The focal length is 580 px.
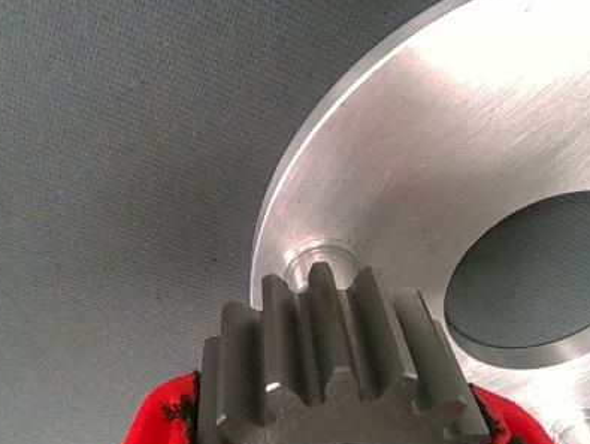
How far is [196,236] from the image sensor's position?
0.402ft

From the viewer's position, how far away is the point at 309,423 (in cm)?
7.2

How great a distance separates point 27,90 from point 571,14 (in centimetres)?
9.5

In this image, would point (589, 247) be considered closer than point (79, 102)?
No

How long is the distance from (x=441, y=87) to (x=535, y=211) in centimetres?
4.0

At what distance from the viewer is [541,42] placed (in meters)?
0.10

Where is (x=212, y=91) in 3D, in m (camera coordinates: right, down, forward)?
(-0.015, -0.024, 0.107)

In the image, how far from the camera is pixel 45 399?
0.473 ft

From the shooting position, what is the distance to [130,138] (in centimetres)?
11.0

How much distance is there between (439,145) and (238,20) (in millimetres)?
43

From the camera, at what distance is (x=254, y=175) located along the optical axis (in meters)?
0.12

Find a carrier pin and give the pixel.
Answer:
(336,266)

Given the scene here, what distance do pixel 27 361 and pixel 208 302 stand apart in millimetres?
48

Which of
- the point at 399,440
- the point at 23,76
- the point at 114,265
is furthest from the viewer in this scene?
the point at 114,265

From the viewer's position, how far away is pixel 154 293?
129mm

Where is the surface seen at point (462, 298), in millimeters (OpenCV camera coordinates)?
(39, 18, 138)

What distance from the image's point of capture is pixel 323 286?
85mm

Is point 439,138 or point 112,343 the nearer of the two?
point 439,138
